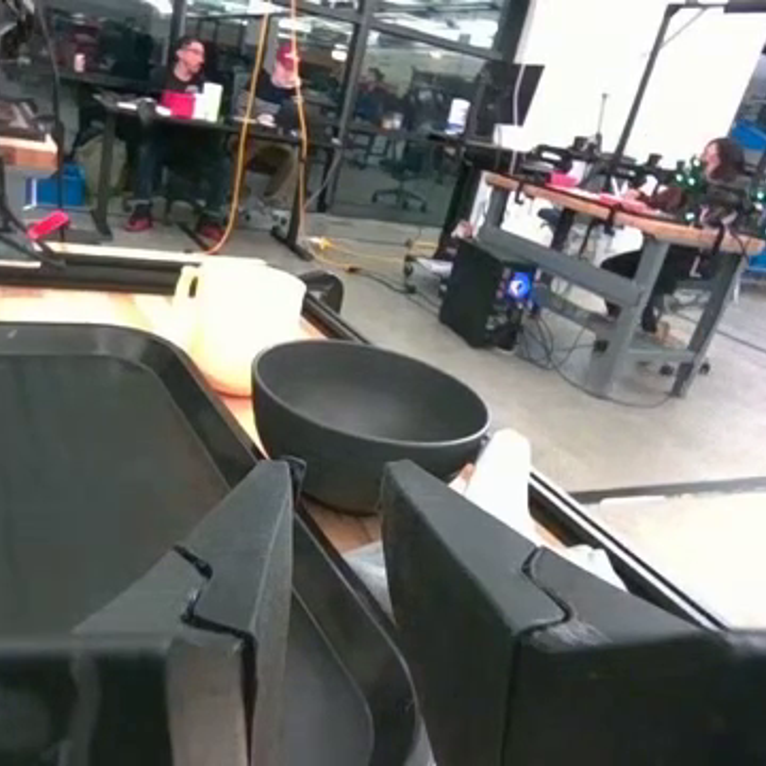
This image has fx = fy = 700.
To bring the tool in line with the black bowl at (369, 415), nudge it right.
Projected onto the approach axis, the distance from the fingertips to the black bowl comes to 0.359 meters.
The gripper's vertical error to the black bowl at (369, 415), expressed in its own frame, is 0.141 meters down.
